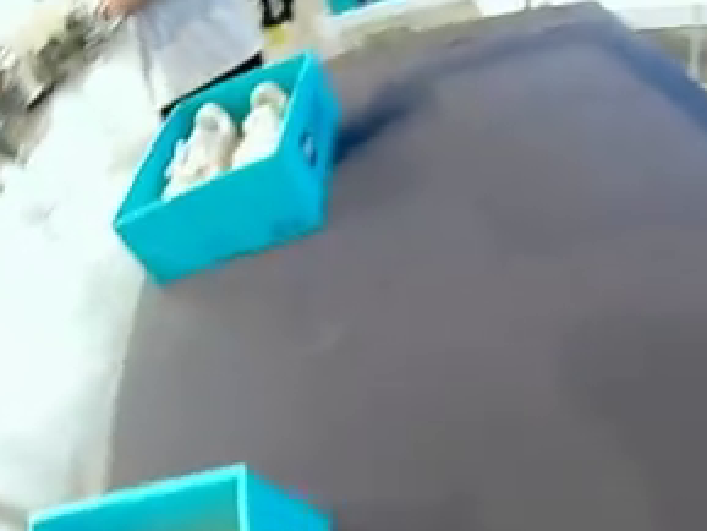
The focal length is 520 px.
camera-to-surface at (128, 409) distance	26 in.
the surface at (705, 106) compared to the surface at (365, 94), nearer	The surface at (705, 106).
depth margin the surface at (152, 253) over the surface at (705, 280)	12 in.
